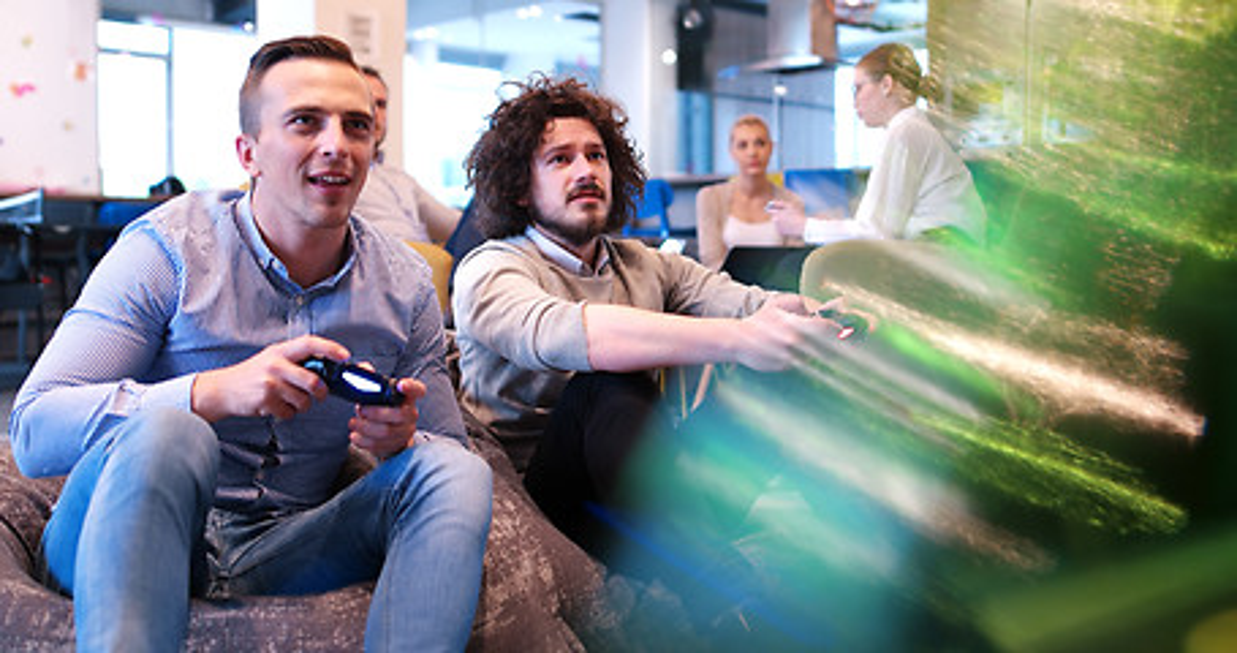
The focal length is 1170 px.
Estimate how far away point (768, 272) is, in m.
3.070
